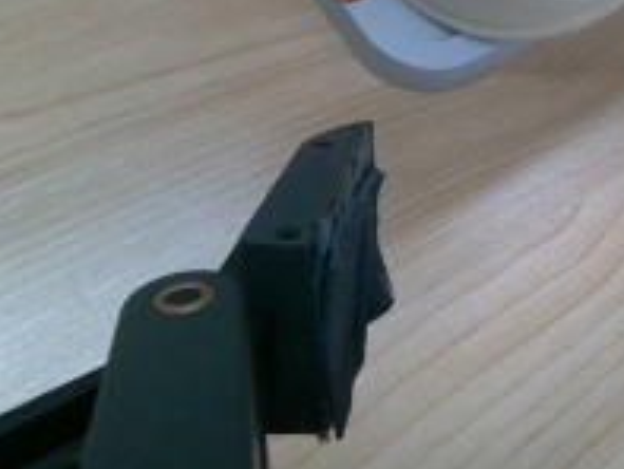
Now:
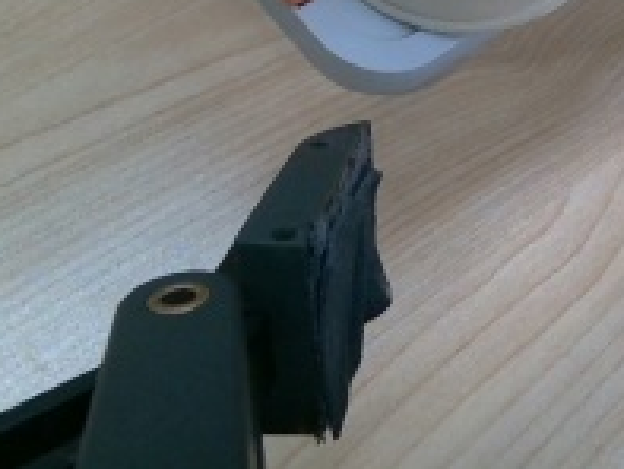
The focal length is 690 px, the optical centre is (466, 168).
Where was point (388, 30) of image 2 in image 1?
[429, 31]
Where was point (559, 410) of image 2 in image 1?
[558, 400]
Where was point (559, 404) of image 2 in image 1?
[559, 394]
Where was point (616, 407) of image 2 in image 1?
[612, 403]
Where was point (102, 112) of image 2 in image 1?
[160, 79]
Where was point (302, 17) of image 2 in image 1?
[351, 12]
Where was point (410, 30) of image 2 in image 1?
[449, 33]
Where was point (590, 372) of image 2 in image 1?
[591, 368]
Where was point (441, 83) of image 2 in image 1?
[473, 87]
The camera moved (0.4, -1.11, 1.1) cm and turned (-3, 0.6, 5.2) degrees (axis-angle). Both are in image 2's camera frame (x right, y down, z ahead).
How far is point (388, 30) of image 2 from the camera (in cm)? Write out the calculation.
In image 1: (429, 31)
Lens distortion: small
With the camera's turn undone = (429, 31) rotated by (3, -0.6, -5.2) degrees = (407, -3)
Parallax in y = -3 - 30 = -33 px
Pixels from centre = -3 - 168 = -171 px
Depth = (focal length × move down - pixels from centre × move ahead) / parallax = (690 × (-1.11) - (-171) × 1.1) / (-33) = (-765.9 - (-188.1)) / (-33) = -577.8 / (-33) = 17.5 cm
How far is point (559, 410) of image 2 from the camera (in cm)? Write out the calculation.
In image 1: (558, 400)
Lens distortion: small
With the camera's turn undone = (558, 400) rotated by (3, -0.6, -5.2) degrees = (568, 351)
Parallax in y = 351 - 410 = -59 px
Pixels from centre = 351 - 168 = 183 px
Depth = (focal length × move down - pixels from centre × move ahead) / parallax = (690 × (-1.11) - 183 × 1.1) / (-59) = (-765.9 - 201.3) / (-59) = -967.2 / (-59) = 16.4 cm
